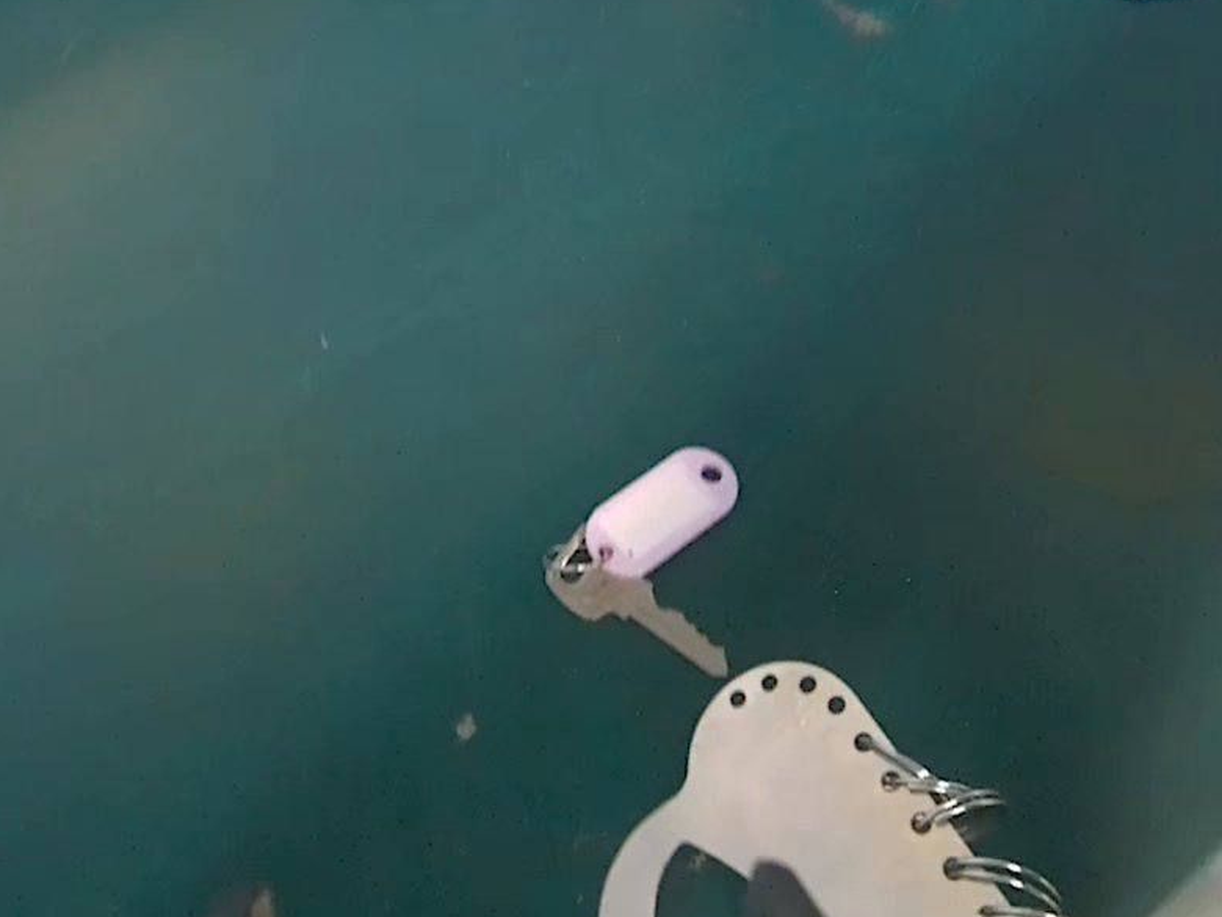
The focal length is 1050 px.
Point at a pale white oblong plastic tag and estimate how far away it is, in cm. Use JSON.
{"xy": [652, 519], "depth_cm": 29.3}
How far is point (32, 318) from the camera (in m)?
0.361
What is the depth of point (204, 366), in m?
0.343
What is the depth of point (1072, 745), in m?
0.253
